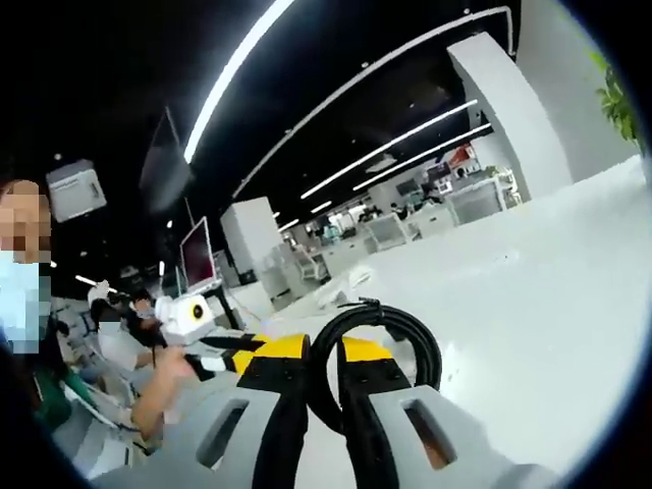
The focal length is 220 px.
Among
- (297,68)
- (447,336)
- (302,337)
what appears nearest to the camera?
(302,337)

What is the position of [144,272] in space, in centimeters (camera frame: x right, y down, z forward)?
(-465.4, 73.3, 411.0)

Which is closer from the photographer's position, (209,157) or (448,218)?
(448,218)

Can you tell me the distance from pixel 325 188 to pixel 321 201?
13.54 inches

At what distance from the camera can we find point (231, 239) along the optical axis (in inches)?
200.12

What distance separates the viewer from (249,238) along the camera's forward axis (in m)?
4.752

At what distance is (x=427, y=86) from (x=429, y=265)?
11.851ft

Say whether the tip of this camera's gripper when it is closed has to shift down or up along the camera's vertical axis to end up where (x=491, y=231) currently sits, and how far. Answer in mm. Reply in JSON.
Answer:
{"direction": "up", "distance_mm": 96}

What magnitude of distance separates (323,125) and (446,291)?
362.8 cm

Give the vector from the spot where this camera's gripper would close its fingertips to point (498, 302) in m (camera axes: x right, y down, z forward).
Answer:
(0.249, 0.031, 0.109)

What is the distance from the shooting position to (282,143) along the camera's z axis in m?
3.283

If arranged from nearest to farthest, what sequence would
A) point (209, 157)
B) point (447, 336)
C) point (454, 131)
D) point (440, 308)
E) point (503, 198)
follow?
point (447, 336), point (440, 308), point (503, 198), point (209, 157), point (454, 131)

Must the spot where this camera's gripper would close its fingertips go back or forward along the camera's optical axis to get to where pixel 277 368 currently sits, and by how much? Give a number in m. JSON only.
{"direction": "back", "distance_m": 0.050}

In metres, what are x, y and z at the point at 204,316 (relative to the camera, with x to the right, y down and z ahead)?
(-0.195, 0.117, 0.298)

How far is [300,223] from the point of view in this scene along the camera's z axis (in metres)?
5.683

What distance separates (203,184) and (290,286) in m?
2.664

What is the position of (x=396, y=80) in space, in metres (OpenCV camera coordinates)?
(1.081, -2.440, 2.417)

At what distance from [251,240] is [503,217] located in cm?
478.3

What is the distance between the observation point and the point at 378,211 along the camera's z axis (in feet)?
17.092

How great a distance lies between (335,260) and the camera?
3.170m

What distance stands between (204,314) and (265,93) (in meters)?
2.722

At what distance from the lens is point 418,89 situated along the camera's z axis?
264.2 centimetres

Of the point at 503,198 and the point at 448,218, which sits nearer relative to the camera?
the point at 503,198

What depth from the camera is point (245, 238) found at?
4678mm

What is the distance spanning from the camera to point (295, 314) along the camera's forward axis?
0.629 m

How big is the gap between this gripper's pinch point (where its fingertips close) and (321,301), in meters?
0.475

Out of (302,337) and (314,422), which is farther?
(314,422)
